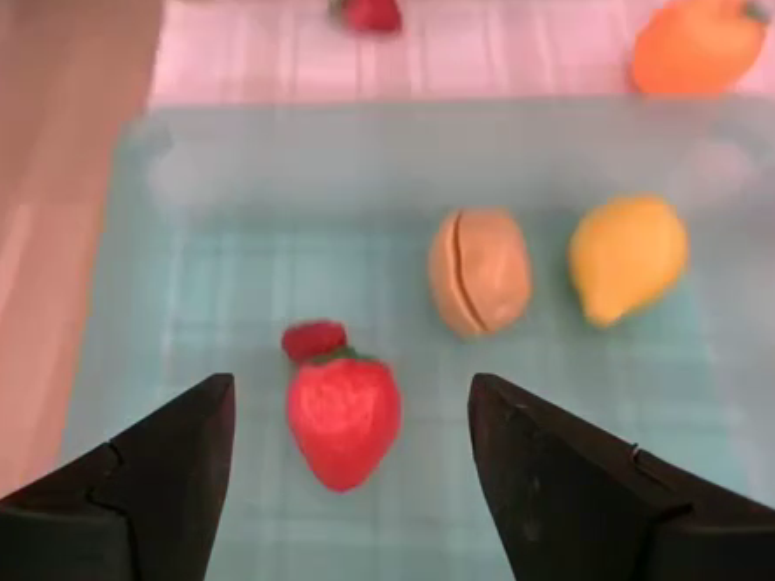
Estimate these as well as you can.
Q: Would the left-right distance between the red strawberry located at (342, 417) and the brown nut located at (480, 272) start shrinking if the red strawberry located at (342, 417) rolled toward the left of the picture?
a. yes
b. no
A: b
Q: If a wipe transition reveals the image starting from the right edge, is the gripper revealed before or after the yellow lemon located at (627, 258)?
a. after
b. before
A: a
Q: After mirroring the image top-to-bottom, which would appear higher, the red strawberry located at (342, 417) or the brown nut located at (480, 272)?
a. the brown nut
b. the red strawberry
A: b
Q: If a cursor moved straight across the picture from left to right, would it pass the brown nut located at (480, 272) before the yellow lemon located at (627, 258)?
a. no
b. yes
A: b
